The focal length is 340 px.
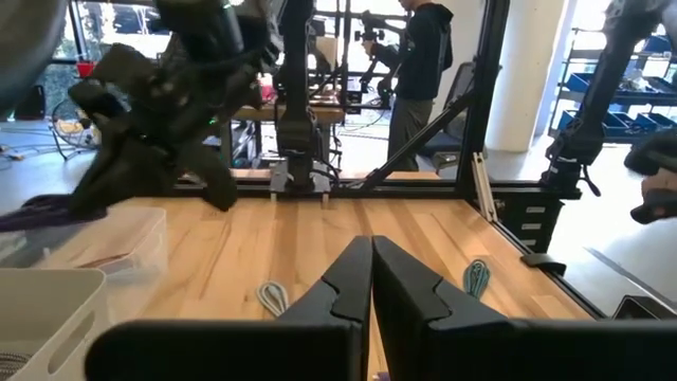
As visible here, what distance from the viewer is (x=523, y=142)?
382.3 cm

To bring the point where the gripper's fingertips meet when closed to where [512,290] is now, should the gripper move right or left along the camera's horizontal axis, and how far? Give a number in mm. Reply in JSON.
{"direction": "right", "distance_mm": 219}

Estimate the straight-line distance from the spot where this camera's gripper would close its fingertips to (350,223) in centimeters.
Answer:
51.1

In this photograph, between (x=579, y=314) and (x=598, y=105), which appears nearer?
(x=579, y=314)

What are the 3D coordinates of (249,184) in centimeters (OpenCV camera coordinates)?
(-19.9, -2.0, 74.3)

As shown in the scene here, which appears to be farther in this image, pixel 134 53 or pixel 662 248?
pixel 662 248

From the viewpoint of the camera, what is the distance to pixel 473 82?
0.661 metres

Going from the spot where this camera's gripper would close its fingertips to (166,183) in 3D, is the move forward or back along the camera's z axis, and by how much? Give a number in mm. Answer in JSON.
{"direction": "forward", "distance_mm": 193}

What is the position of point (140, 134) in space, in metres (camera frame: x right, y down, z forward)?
(-0.171, -0.050, 0.291)

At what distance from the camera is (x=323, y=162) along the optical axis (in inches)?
28.75

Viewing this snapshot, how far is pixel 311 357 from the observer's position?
36mm

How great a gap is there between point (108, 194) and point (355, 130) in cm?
342.8

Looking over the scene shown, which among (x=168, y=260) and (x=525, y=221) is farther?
(x=525, y=221)

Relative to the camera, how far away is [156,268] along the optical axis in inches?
16.92

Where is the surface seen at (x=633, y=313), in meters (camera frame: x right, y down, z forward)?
(0.310, 0.127, 0.360)

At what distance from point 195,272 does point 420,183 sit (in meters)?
0.513

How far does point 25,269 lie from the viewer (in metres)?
0.321

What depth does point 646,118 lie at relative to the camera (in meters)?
3.753

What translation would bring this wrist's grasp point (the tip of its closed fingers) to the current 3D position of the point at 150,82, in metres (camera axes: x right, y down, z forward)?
(-0.161, -0.108, 0.160)

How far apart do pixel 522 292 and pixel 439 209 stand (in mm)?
267

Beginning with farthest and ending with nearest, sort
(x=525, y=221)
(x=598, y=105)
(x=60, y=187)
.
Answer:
(x=60, y=187) > (x=525, y=221) > (x=598, y=105)

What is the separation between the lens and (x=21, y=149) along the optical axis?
3466 mm

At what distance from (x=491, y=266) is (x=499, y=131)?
3.718m

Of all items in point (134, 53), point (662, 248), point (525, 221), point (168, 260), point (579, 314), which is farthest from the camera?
point (662, 248)

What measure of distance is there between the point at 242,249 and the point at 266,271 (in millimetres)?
72

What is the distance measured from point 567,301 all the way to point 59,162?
4.204 meters

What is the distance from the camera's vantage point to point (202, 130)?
31.9 cm
